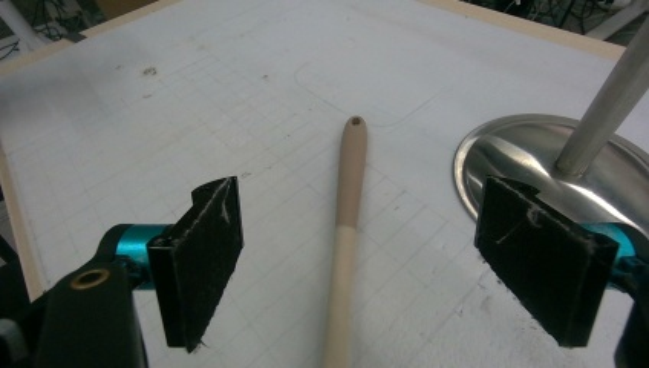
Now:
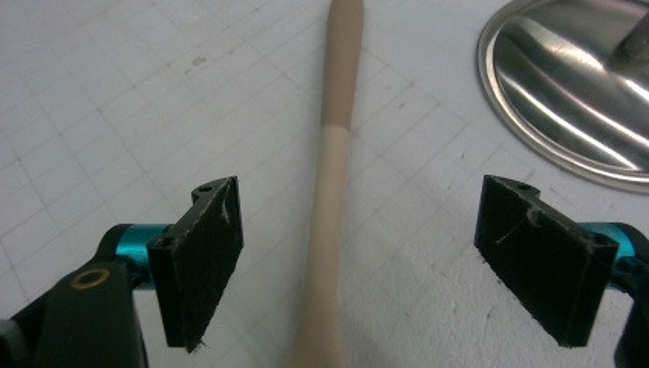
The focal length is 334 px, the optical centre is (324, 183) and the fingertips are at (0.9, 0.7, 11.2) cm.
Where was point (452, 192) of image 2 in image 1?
[435, 276]
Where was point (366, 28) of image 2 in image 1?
[369, 148]
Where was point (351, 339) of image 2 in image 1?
out of view
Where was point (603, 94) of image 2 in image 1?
[551, 191]
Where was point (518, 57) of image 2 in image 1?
[486, 167]
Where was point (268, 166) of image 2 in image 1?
[296, 255]
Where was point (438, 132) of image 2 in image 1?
[424, 228]
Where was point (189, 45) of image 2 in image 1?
[238, 162]
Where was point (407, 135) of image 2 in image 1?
[401, 231]
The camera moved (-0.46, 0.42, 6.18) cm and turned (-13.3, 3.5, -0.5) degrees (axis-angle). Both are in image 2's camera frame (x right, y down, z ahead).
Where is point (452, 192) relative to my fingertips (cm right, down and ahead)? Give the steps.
Same point in image 1: (435, 276)
Lens distortion: small
Without the rotation = (435, 276) rotated by (13.3, -3.5, 0.5) degrees = (409, 196)
Parallax in x = 409 - 452 = -43 px
Pixels from centre = 409 - 324 = 85 px
Depth = (focal length * move right - pixels from centre * move ahead) / parallax = (334 * (-0.46) - 85 * 6.18) / (-43) = (-153.64 - 525.3) / (-43) = -678.94 / (-43) = 15.8 cm
Right of the camera = (x - centre x) * depth / focal length = (452 - 324) * 15.8 / 334 = 6.1 cm
Down from the camera = (y - centre y) * depth / focal length = (192 - 183) * 15.8 / 334 = 0.4 cm
Offset = (right, down, depth) - fingertips = (6.1, 0.4, 15.8) - (0.9, 0.7, 11.2) = (5.2, -0.3, 4.6) cm
Would closing now pinch that exact spot? no
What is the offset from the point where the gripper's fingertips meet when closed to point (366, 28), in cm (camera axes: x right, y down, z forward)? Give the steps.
Same point in image 1: (369, 148)
Lens distortion: small
Without the rotation = (369, 148) rotated by (13.3, -3.5, 0.5) degrees = (351, 67)
Parallax in y = 67 - 28 = 39 px
Pixels from centre = 67 - 183 = -116 px
Depth = (focal length * move down - pixels from centre * move ahead) / parallax = (334 * 0.42 - (-116) * 6.18) / 39 = (140.28 - (-716.88)) / 39 = 857.16 / 39 = 22.0 cm
Right of the camera = (x - centre x) * depth / focal length = (366 - 324) * 22.0 / 334 = 2.8 cm
Down from the camera = (y - centre y) * depth / focal length = (28 - 183) * 22.0 / 334 = -10.2 cm
Offset = (right, down, depth) - fingertips = (2.8, -10.2, 22.0) - (0.9, 0.7, 11.2) = (1.9, -10.9, 10.8) cm
Would closing now pinch that exact spot? no
